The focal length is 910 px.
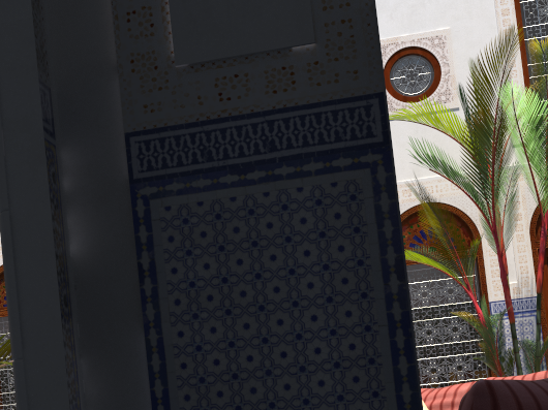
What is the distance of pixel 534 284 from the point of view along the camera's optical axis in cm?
605

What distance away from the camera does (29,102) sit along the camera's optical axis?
4.68 feet

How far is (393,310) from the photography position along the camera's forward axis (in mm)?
1570

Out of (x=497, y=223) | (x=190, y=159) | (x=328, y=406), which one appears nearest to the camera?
(x=328, y=406)

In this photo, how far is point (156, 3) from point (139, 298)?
0.54 m

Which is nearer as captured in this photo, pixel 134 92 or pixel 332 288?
pixel 332 288

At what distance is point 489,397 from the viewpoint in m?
2.14

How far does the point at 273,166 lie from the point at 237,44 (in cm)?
23

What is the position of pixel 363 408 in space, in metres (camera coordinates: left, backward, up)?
(-0.16, -1.54, -0.35)

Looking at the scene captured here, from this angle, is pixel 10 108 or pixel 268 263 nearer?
pixel 10 108

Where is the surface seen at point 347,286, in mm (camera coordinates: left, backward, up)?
(-129, -1589, -143)

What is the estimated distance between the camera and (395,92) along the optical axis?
6447 millimetres

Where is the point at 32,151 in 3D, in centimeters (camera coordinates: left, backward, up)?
(37, -141, 8)

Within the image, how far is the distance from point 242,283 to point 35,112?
0.46 metres

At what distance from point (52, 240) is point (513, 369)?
5073mm

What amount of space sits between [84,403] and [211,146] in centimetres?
52

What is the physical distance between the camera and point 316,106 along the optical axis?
1661 millimetres

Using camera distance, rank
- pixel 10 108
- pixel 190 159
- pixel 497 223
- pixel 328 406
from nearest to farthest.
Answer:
pixel 10 108
pixel 328 406
pixel 190 159
pixel 497 223

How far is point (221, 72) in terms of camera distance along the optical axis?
1.70 meters

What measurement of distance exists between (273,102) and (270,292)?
1.12 feet

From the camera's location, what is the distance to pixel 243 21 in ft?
5.59

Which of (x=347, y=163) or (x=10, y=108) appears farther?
(x=347, y=163)

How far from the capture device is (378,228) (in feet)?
5.26
